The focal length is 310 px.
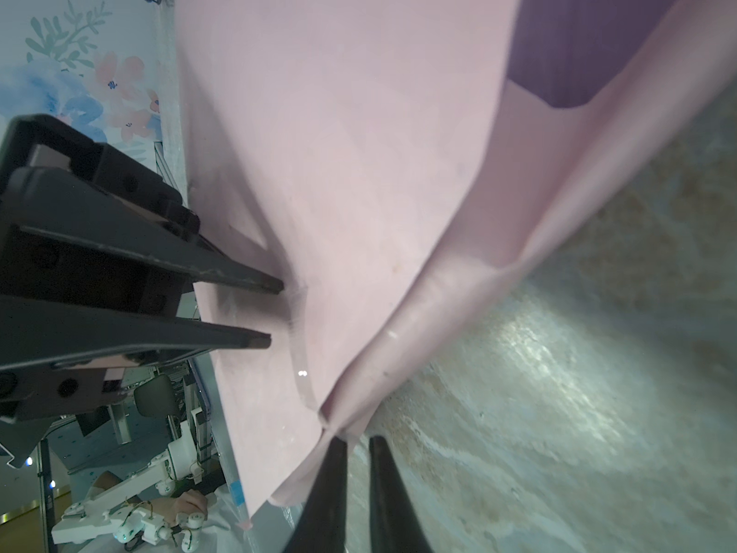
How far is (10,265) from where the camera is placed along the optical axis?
0.095 m

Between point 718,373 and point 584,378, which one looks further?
point 584,378

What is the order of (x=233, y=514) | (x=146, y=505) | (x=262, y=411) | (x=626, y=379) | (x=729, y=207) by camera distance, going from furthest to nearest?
(x=233, y=514) > (x=146, y=505) > (x=262, y=411) > (x=626, y=379) > (x=729, y=207)

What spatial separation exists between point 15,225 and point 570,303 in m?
0.182

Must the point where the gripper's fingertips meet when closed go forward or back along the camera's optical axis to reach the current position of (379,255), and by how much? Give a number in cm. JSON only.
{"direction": "back", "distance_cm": 4.6}

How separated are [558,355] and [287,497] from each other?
10.0cm

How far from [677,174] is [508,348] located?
0.240ft

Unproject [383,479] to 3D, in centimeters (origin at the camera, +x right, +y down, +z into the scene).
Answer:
(0.3, 4.6, 7.5)

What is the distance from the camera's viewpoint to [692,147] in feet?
0.261

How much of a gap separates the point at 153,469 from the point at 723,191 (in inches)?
48.67

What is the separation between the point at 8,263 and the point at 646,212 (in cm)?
19.2

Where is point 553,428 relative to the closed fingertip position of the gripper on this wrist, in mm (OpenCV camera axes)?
(73, 4, 26)

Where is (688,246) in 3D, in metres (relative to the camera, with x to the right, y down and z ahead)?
(0.084, -0.007, 0.084)

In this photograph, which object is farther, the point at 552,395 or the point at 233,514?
the point at 233,514

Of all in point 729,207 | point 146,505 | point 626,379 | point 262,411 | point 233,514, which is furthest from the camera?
point 233,514

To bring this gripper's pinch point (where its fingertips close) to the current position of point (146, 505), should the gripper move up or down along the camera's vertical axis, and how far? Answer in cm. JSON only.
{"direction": "down", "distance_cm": 45.3}

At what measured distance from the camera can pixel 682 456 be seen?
0.094 meters

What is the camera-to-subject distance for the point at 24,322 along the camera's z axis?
0.295ft

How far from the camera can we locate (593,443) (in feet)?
0.365

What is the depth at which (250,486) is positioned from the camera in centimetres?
14.0

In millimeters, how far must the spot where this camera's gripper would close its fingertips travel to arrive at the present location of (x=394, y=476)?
22

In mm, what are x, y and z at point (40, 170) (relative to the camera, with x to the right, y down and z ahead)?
(-104, -31, 96)

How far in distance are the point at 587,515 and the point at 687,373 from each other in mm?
66

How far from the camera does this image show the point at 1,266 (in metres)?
0.093

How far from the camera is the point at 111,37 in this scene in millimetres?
492

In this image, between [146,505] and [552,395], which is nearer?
[552,395]

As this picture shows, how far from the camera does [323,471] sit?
0.074 m
